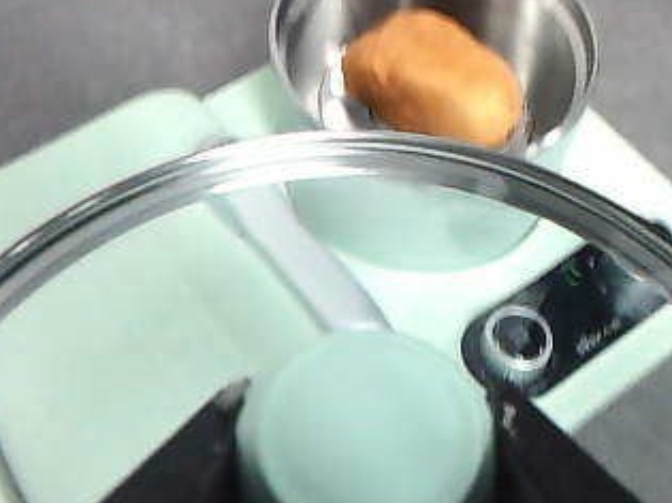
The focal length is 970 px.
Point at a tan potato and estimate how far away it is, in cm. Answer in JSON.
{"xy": [423, 75], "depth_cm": 45.4}
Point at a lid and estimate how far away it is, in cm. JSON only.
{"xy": [182, 284], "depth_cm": 43.8}
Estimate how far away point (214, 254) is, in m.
0.448
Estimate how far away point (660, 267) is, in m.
0.168
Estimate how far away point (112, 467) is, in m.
0.391
